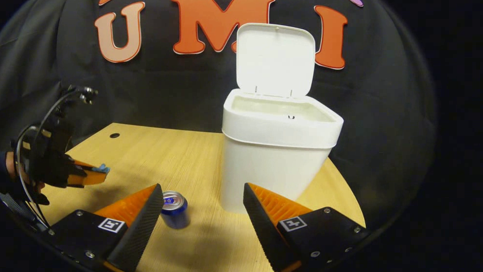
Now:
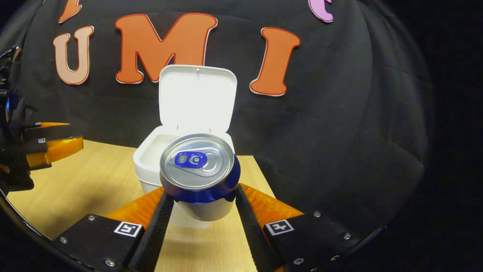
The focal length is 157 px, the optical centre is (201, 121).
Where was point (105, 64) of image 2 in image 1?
[158, 38]
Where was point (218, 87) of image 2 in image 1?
[298, 48]
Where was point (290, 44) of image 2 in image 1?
[341, 21]
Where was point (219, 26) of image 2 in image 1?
[277, 1]
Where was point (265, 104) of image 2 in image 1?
[327, 77]
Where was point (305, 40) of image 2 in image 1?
[350, 20]
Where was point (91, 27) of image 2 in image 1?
[142, 3]
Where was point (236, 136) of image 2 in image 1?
hidden
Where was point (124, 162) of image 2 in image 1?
[178, 143]
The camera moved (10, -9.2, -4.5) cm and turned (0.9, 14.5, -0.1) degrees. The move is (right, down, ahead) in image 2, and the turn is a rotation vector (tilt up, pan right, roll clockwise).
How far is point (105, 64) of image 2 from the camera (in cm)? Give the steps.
Match in image 1: (158, 38)
Lens distortion: too large to triangulate
Depth ~ 46.7 cm
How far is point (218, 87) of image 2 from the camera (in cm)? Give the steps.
Match in image 1: (298, 48)
Lens distortion: too large to triangulate
Depth ~ 35.0 cm
